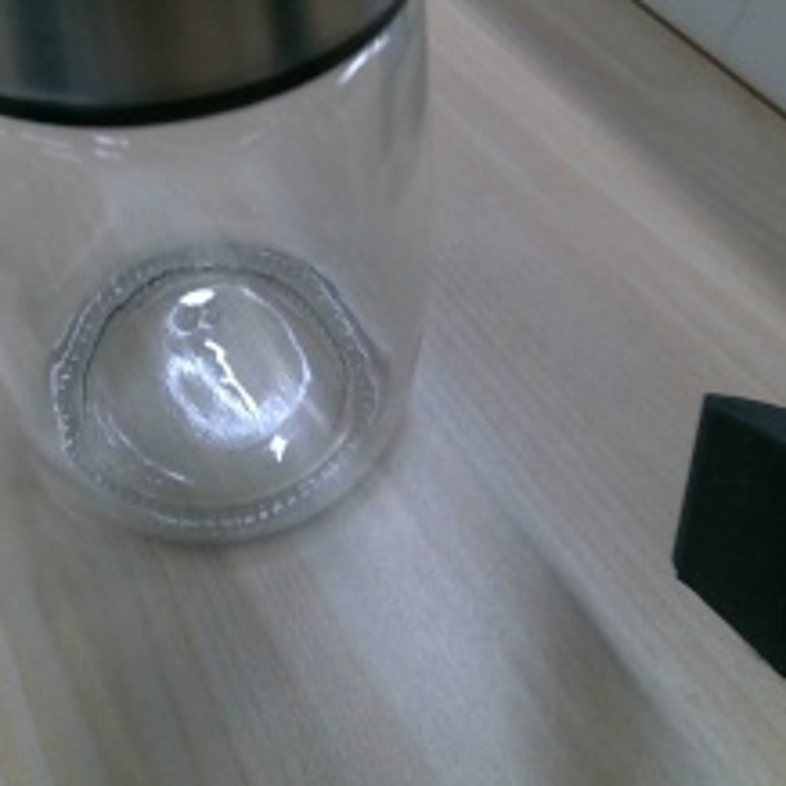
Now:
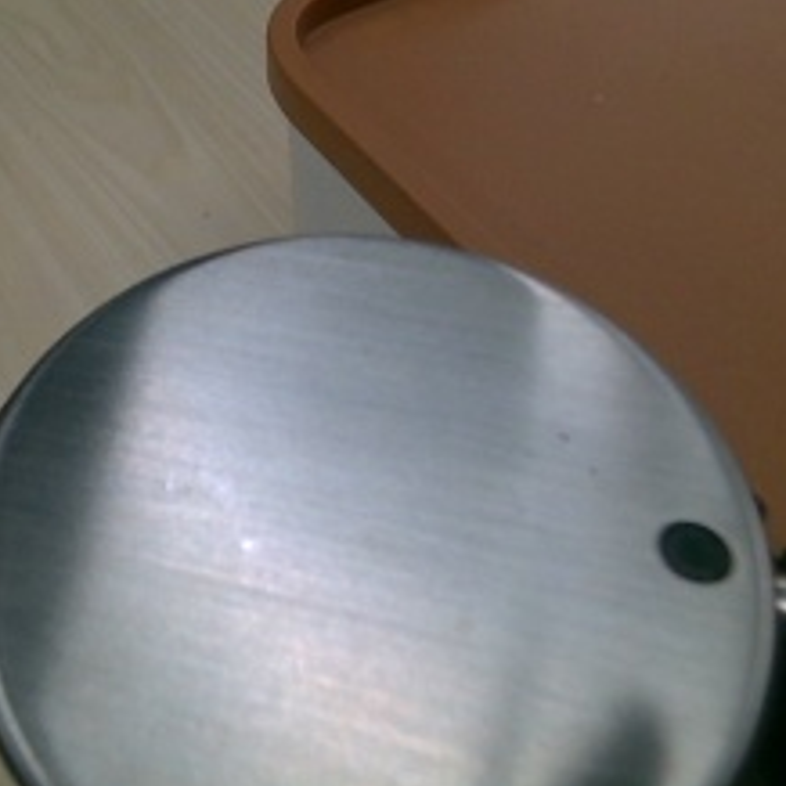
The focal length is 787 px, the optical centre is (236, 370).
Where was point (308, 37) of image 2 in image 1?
out of view
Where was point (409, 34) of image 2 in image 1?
out of view
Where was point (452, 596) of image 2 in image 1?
out of view
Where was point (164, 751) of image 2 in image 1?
out of view
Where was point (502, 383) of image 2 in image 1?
out of view
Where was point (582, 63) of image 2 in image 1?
out of view
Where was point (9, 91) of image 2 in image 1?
out of view
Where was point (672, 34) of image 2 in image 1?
out of view
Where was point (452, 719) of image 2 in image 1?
out of view
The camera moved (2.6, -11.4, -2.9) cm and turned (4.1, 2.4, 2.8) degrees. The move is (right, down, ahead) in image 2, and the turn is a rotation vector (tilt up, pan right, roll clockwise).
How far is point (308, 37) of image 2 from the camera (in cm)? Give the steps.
In image 1: out of view, so can't triangulate
Estimated depth ~ 20.4 cm
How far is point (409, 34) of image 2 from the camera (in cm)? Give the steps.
In image 1: out of view, so can't triangulate
Estimated depth ~ 20.6 cm
